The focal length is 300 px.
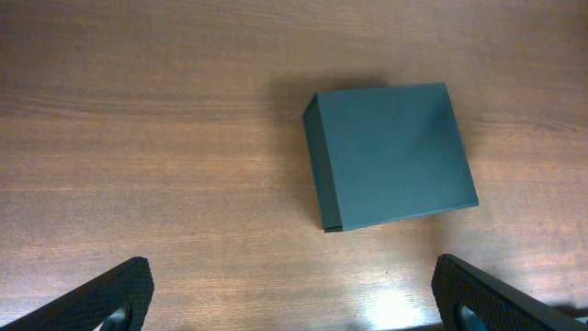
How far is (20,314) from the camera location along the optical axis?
34.6 centimetres

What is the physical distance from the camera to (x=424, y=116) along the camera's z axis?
418mm

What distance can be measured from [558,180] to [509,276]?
21.4cm

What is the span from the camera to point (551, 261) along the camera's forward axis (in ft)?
1.659

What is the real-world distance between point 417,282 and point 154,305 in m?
0.373

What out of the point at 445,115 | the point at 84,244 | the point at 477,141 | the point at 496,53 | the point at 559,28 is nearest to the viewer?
the point at 84,244

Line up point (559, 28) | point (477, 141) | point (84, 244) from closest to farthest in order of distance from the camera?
1. point (84, 244)
2. point (477, 141)
3. point (559, 28)

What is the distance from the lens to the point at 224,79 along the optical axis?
45.8cm

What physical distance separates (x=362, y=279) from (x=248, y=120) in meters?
0.289

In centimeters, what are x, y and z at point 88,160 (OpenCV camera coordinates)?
(-27.6, -0.8, 39.5)

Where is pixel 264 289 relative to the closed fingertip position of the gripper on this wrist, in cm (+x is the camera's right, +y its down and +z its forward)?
(-4.2, 13.4, 31.1)

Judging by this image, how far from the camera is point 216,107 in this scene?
446 mm

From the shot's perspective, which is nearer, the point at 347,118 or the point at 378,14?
the point at 347,118

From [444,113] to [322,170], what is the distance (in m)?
0.195

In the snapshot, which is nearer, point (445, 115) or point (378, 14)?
point (445, 115)

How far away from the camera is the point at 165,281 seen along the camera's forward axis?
1.259 ft

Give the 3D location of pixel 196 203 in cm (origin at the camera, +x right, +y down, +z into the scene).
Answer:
(-13.7, 5.1, 41.1)

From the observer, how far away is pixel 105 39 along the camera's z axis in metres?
0.434

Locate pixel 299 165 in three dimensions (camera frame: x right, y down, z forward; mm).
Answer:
(5, -2, 453)

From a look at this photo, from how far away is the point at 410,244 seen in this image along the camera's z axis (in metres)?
0.464

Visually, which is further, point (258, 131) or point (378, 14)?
point (378, 14)

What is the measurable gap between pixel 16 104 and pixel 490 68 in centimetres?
77.6

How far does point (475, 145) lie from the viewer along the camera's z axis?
526mm

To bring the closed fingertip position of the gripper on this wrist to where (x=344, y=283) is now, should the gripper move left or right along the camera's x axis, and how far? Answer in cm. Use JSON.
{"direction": "right", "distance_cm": 7.1}

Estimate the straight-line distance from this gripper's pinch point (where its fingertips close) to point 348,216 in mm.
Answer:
278

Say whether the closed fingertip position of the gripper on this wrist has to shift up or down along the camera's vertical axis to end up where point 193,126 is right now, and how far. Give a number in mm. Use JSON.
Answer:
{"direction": "up", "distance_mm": 92}

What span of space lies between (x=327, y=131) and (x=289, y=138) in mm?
90
